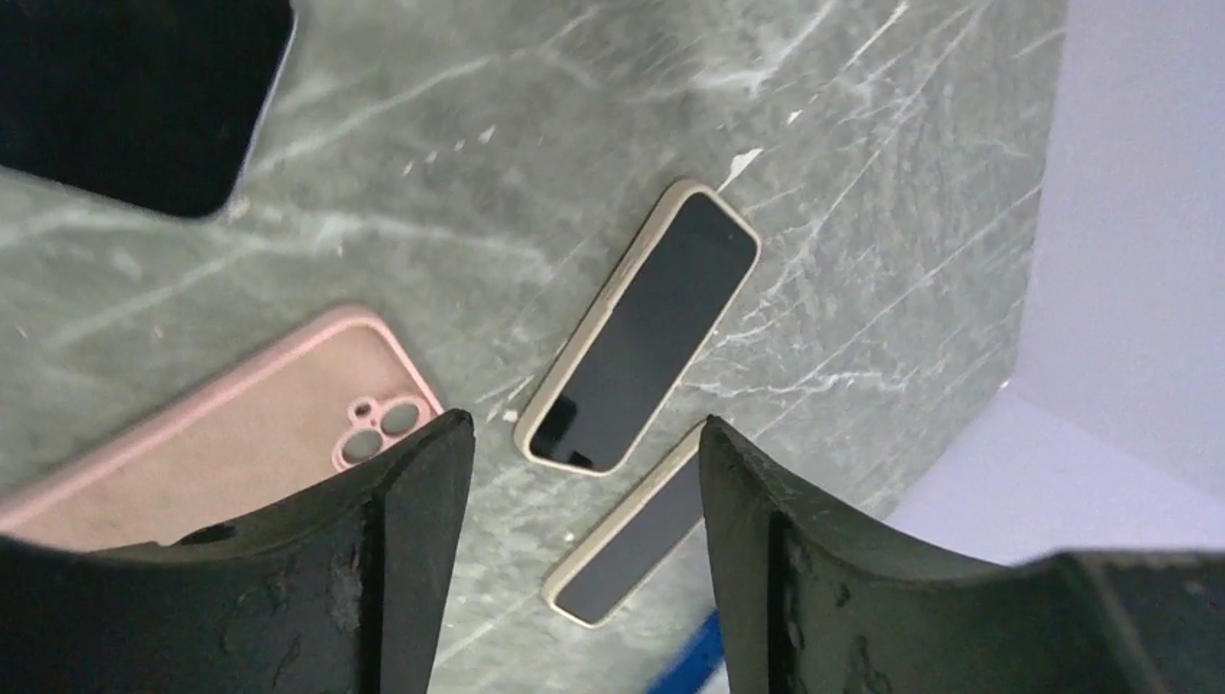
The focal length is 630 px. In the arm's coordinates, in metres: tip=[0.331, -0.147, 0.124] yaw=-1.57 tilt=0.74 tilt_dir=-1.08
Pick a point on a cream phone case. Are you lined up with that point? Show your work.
Cream phone case: at (682, 188)
Where the gripper would land if it went straight down: (401, 268)
Error right in the image ≈ 0.125 m
Error up in the image ≈ 0.009 m
Image right, in the arm's axes = (cos(yaw), sin(yaw)) = (cos(-1.57), sin(-1.57)) = (0.001, -1.000)
Image up, in the arm's axes = (-sin(yaw), cos(yaw)) = (1.000, 0.001)
Move = error right × image right + error up × image up = 0.125 × (0.001, -1.000) + 0.009 × (1.000, 0.001) = (0.009, -0.125) m
Goal = tip + move = (0.331, -0.147) + (0.009, -0.125) = (0.340, -0.272) m
Distance to move = √(0.009² + (-0.125)²) = 0.125 m
Lined up (within 0.02 m)? 0.125 ≥ 0.02, so no
